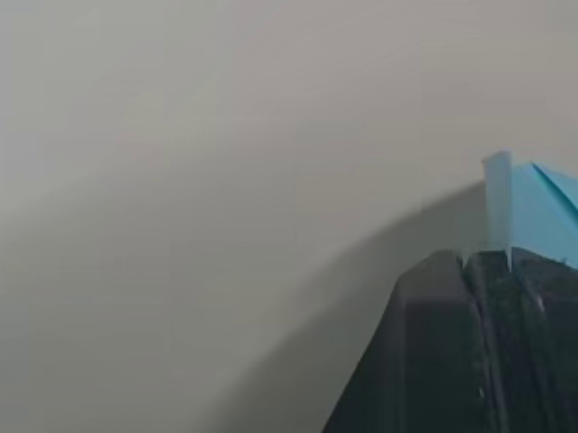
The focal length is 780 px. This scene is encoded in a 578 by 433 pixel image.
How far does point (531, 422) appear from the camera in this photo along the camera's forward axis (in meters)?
0.059

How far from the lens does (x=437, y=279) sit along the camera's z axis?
0.076 m

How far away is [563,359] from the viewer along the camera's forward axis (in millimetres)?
62

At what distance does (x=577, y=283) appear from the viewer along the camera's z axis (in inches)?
2.84

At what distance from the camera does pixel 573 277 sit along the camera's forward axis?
2.87 inches

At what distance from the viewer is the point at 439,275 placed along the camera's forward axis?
7.8cm
